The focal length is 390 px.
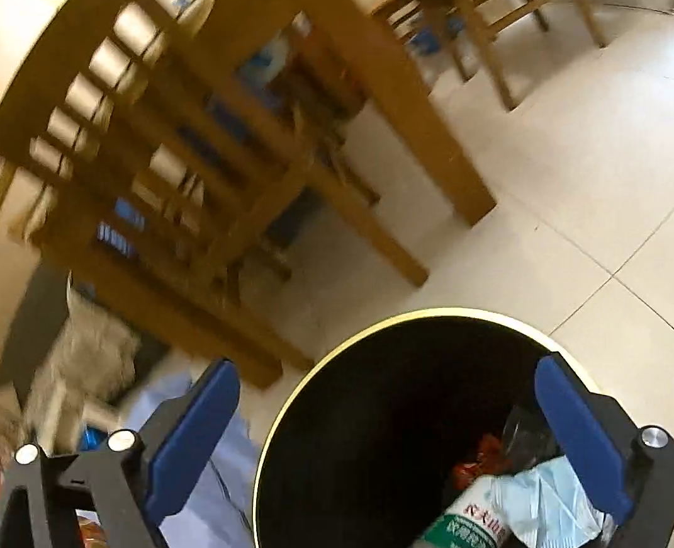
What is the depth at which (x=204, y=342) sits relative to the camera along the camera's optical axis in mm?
906

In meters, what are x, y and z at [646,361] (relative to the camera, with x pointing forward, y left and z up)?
(0.447, -0.470, -0.147)

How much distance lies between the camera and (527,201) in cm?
79.6

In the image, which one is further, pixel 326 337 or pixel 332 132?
pixel 332 132

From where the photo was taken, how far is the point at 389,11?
3.952 ft

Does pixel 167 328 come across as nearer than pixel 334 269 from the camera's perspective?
Yes

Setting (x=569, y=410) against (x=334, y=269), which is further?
(x=334, y=269)

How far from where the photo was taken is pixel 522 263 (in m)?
0.718

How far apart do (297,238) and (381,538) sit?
122.3 cm

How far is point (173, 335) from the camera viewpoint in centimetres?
87.1

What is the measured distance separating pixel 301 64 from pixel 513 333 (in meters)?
1.861

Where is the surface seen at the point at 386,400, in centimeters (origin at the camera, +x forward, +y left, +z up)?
(30.1, -3.8, -10.3)

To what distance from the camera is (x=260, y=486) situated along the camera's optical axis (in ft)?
0.816

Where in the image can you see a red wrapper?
(482, 461)

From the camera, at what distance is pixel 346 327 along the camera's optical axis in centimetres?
97.4

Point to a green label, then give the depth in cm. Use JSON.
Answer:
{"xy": [455, 541], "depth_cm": 24.0}

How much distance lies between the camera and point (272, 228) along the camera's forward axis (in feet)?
4.719

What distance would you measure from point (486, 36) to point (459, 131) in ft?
1.097

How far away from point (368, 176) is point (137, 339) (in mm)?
1243
